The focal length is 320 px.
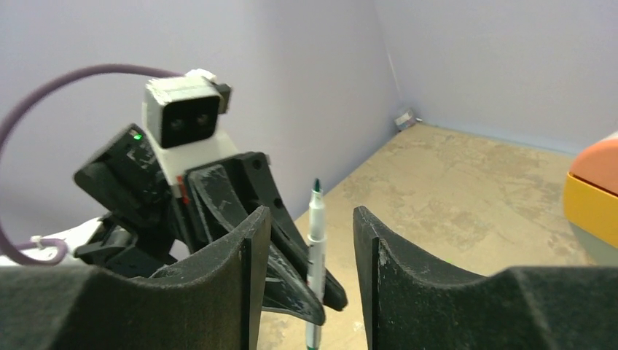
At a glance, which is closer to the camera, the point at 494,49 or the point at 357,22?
the point at 494,49

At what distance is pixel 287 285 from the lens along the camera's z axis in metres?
0.189

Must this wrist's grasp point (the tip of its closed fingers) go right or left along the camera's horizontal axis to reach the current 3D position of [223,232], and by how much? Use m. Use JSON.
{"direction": "left", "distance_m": 0.059}

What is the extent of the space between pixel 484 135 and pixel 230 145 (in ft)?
2.339

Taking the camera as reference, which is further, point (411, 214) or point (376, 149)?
point (376, 149)

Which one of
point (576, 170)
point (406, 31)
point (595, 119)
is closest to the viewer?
point (576, 170)

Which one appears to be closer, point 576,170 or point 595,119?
point 576,170

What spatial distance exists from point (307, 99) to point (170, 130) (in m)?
0.615

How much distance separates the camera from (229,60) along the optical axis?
0.662 metres

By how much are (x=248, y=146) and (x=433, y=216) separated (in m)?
0.438

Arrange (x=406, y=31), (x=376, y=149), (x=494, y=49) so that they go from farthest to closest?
1. (x=376, y=149)
2. (x=406, y=31)
3. (x=494, y=49)

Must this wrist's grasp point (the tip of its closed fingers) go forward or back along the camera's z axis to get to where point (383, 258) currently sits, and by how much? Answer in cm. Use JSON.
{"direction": "back", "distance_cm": 6.3}

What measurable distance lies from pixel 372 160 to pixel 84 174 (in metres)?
0.718

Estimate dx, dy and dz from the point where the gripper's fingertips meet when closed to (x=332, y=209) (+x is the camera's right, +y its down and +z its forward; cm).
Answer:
(4.7, 6.1, 64.7)

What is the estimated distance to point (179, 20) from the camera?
593 mm

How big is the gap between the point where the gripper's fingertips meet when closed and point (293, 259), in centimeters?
6.6

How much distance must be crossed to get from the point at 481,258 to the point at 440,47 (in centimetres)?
47.9

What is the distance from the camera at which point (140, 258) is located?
29.2 cm

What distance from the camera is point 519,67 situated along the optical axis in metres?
0.607

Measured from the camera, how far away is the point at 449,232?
1.970ft

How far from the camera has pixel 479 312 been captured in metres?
0.043

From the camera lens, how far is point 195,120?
0.683 feet

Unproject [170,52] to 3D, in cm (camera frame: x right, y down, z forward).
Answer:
(-27.7, -24.4, 60.2)

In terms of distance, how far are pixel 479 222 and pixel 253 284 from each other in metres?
0.588

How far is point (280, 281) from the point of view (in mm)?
192

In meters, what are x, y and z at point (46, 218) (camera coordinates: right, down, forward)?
(-0.500, 0.073, 0.577)

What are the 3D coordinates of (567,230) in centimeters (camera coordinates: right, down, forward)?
(41.4, 8.3, 50.9)
